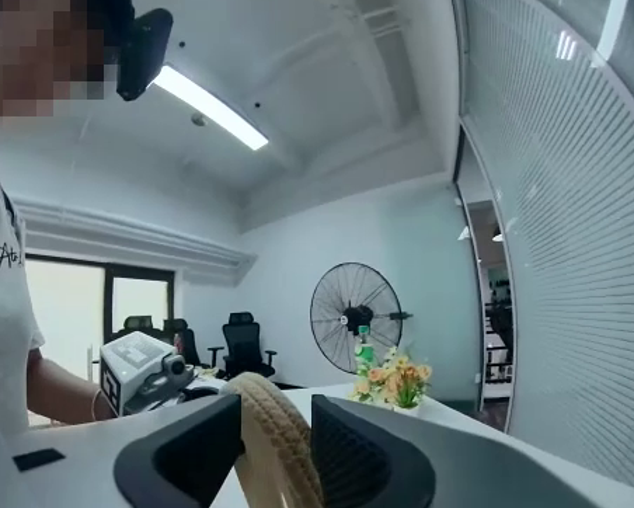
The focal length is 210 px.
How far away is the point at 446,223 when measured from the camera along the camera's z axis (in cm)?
214.9

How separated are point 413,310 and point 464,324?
536 millimetres

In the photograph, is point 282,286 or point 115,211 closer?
point 115,211

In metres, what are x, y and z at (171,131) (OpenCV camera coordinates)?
(-1.698, -1.614, 2.139)

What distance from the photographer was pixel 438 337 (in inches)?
76.11

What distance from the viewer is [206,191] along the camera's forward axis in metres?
3.05

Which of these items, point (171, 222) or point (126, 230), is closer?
point (126, 230)

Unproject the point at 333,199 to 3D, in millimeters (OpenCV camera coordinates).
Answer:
(221, -718, 2869)

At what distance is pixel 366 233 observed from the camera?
2519 mm

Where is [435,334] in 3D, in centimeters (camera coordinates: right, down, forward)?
(121.6, 75.7, 195.1)

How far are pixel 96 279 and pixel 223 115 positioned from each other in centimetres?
229.8

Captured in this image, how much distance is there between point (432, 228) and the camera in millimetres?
2204

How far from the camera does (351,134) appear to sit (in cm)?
295.4

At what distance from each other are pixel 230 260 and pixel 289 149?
1.91m

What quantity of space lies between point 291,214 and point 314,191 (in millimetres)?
466

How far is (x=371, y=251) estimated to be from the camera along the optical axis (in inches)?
96.29

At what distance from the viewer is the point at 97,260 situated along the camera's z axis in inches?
65.35

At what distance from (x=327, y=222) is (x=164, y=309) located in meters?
2.52

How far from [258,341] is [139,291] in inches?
69.15

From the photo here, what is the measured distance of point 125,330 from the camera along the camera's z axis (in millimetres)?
1582

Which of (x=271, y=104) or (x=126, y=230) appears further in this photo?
(x=271, y=104)
